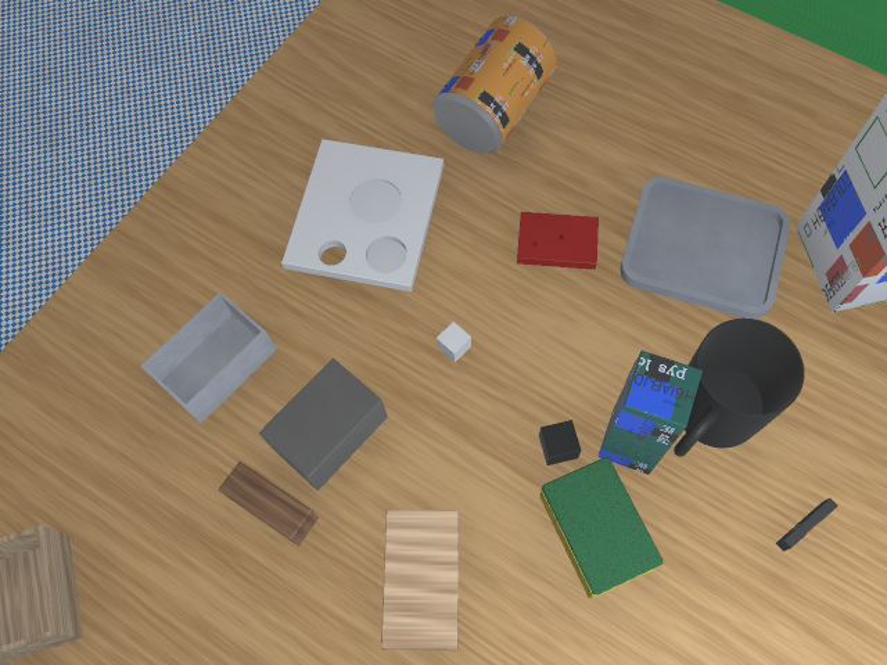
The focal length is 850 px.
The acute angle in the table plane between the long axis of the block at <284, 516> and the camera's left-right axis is 33 deg.
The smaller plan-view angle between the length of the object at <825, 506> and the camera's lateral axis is 38 deg.
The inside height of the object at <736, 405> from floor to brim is 3.4 inches.
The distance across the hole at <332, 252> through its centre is 1.0 inches.
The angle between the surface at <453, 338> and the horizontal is 0 deg.
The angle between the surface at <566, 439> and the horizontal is 0 deg.
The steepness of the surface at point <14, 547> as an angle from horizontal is 89 deg.
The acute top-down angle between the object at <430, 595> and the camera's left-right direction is 89 deg.
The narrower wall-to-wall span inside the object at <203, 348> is 2.0 inches.
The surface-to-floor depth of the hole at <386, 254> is 0.3 inches.
